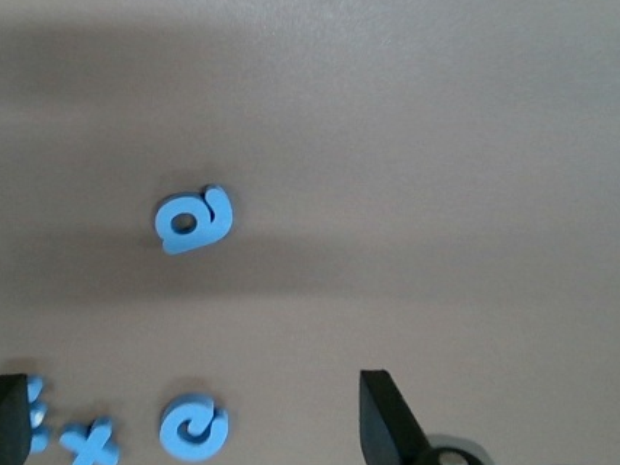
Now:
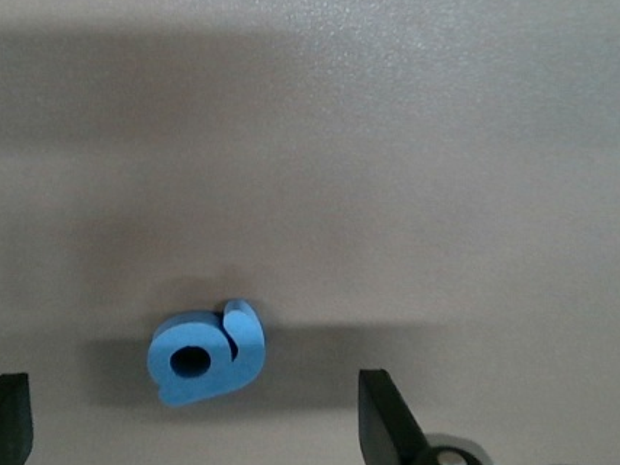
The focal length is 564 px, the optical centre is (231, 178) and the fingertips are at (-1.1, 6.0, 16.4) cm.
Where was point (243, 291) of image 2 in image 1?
[220, 179]
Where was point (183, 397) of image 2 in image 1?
[179, 247]
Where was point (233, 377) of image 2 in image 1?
[211, 233]
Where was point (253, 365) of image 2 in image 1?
[225, 225]
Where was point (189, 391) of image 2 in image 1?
[183, 243]
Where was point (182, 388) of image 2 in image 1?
[180, 241]
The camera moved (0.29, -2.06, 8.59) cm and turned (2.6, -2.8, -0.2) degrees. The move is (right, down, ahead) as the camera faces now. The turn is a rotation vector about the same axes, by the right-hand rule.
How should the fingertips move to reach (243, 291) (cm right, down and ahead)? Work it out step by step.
Same point in image 1: (220, 179)
Lens distortion: small
With the camera's turn undone = (220, 179) rotated by (-2.6, 2.8, 0.2) degrees = (248, 205)
Shift in y = 205 - 291 = -86 px
Pixels from centre = 205 - 178 = 27 px
Depth = (focal length · move down - pixels from centre · move ahead) / shift = (564 · (-2.06) - 27 · 8.59) / (-86) = (-1161.84 - 231.93) / (-86) = -1393.77 / (-86) = 16.2 cm
Right of the camera = (x - centre x) · depth / focal length = (243 - 231) · 16.2 / 564 = 0.3 cm
Down from the camera = (y - centre y) · depth / focal length = (291 - 178) · 16.2 / 564 = 3.2 cm
Offset = (right, down, depth) - fingertips = (0.3, 3.2, 16.2) - (-1.1, 6.0, 16.4) = (1.4, -2.8, -0.2) cm
Would the fingertips close on that exact spot? no
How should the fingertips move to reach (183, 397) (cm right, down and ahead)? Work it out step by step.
Same point in image 1: (179, 247)
Lens distortion: small
With the camera's turn undone = (179, 247) rotated by (-2.6, 2.8, 0.2) degrees = (206, 273)
Shift in y = 273 - 397 = -124 px
Pixels from centre = 273 - 178 = 95 px
Depth = (focal length · move down - pixels from centre · move ahead) / shift = (564 · (-2.06) - 95 · 8.59) / (-124) = (-1161.84 - 816.05) / (-124) = -1977.89 / (-124) = 16.0 cm
Right of the camera = (x - centre x) · depth / focal length = (183 - 231) · 16.0 / 564 = -1.4 cm
Down from the camera = (y - centre y) · depth / focal length = (397 - 178) · 16.0 / 564 = 6.2 cm
Offset = (right, down, depth) - fingertips = (-1.4, 6.2, 16.0) - (-1.1, 6.0, 16.4) = (-0.3, 0.2, -0.4) cm
Would the fingertips close on that exact spot? yes
